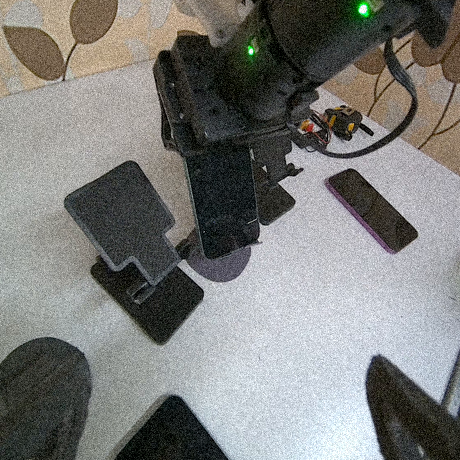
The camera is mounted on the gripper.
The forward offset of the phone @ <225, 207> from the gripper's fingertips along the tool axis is 7.4 inches.
